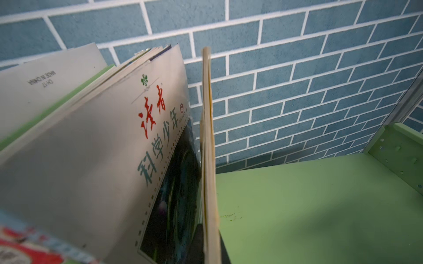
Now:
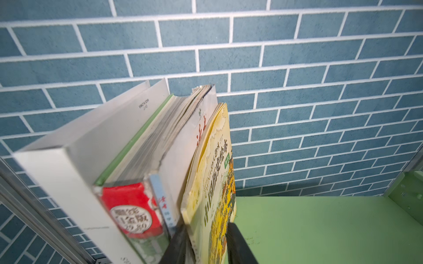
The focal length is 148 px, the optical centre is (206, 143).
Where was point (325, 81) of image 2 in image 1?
[305, 32]
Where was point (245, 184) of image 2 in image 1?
[228, 160]
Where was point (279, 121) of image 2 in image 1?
[257, 87]
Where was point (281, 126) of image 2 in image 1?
[260, 92]
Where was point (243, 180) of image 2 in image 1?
[226, 155]
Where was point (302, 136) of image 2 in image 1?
[283, 101]
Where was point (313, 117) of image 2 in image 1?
[294, 77]
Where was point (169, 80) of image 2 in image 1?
[116, 48]
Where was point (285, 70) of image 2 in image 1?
[258, 22]
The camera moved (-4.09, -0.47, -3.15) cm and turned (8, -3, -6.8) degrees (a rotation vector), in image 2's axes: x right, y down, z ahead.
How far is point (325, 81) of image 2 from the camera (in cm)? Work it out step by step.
In image 1: (305, 32)
Lens distortion: small, but non-square pixels can throw off triangulation
Estimated depth ≈ 33.8 cm
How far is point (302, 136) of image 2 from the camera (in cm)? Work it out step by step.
In image 1: (283, 101)
Lens distortion: small
Corrected for the turn = (283, 101) rotated by (-8, 3, 6.8) degrees = (294, 131)
Disparity in x = 294 - 302 = -8 px, too small to triangulate
Estimated depth ≈ 41.0 cm
